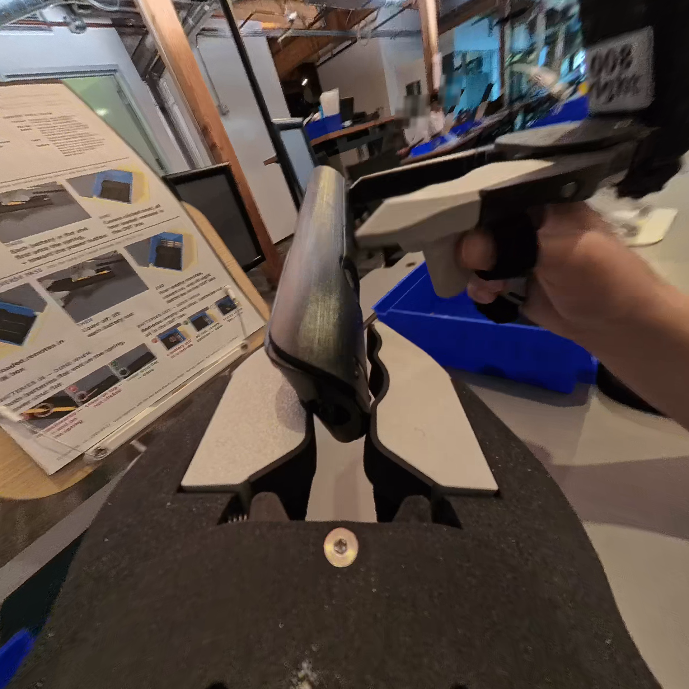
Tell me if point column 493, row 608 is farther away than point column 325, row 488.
No.
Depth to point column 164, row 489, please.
Close to 6.1 cm.
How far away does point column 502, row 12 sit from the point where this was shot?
It's roughly 490.2 cm from the lens.
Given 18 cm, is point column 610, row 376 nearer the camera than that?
No.
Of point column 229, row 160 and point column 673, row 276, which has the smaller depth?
Looks like point column 673, row 276.
